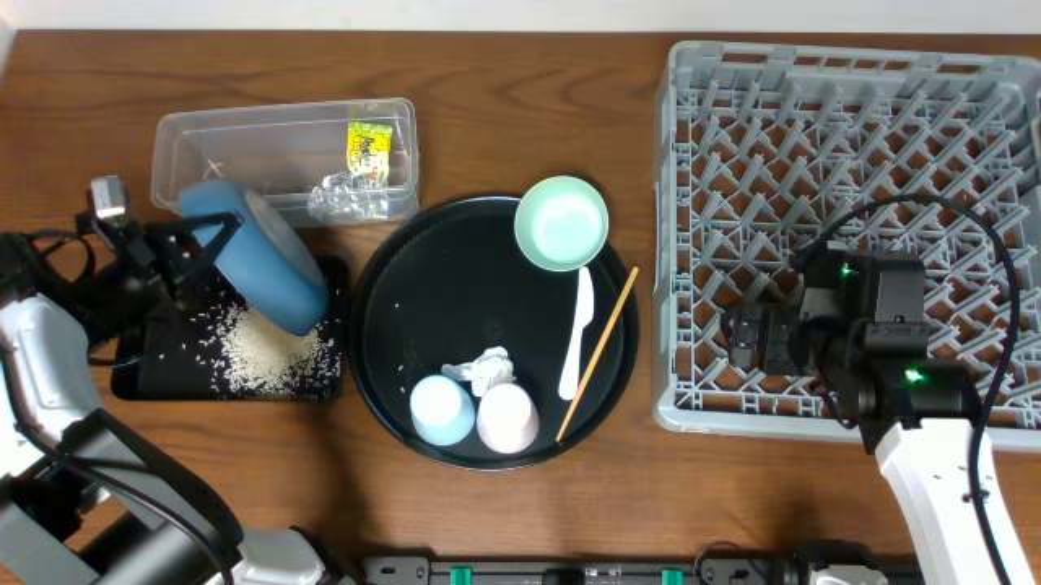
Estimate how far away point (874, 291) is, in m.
0.586
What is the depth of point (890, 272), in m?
0.576
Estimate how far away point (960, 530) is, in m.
0.467
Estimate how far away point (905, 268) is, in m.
0.575
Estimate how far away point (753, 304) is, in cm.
71.5
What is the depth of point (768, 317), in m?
0.702
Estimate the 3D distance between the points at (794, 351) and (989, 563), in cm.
27.0
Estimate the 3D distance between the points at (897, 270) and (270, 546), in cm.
56.5
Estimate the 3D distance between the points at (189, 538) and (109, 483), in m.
0.057
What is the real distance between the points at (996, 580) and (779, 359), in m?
0.288
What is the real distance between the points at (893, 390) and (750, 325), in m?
0.197
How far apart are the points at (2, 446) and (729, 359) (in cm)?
59.2
